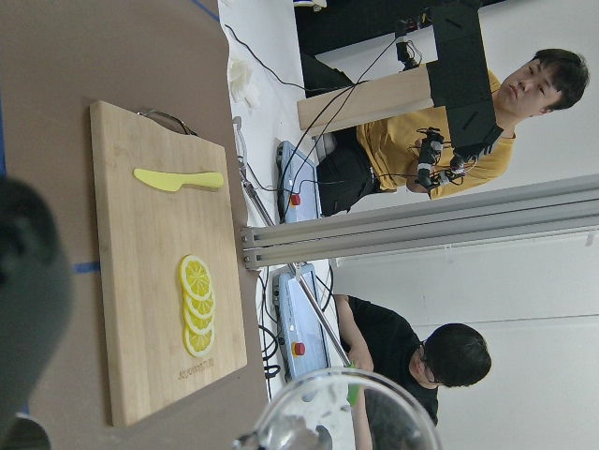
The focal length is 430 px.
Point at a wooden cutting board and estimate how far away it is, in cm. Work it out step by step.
Pixel: (151, 227)
Opposite edges: (159, 125), (180, 399)
Apparent size = √((180 - 159)² + (399 - 125)²) = 275 px
Actual size ≈ 32.4 cm
Distance = focal length · actual size / apparent size = 430 · 32.4 / 275 = 50.7 cm
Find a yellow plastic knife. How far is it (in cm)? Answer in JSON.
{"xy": [167, 182], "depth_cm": 52.3}
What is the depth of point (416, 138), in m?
1.626
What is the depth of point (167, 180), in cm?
52.3
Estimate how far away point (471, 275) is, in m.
2.375
